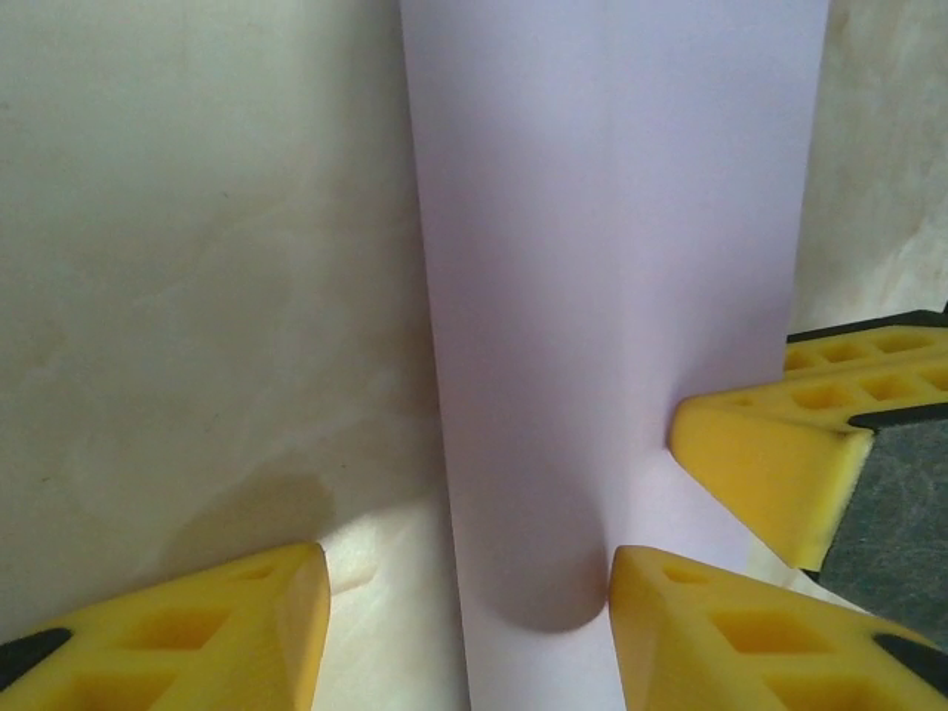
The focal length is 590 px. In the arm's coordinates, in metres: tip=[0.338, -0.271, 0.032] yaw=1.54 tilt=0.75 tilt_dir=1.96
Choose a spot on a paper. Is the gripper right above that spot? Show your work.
Paper: at (578, 334)
Where the gripper would land: (413, 538)
Error right in the image ≈ 0.015 m
Error up in the image ≈ 0.038 m
Image right, in the arm's axes = (cos(yaw), sin(yaw)) = (cos(1.54), sin(1.54)) = (0.031, 1.000)
Image up, in the arm's axes = (-sin(yaw), cos(yaw)) = (-1.000, 0.031)
Move = error right * image right + error up * image up = 0.015 * (0.031, 1.000) + 0.038 * (-1.000, 0.031) = (-0.038, 0.016) m
Target = tip + move = (0.338, -0.271) + (-0.038, 0.016) = (0.300, -0.255) m
Distance to move = sqrt((-0.038)^2 + 0.016^2) = 0.041 m
Lined up (within 0.02 m)? 0.041 >= 0.02, so no
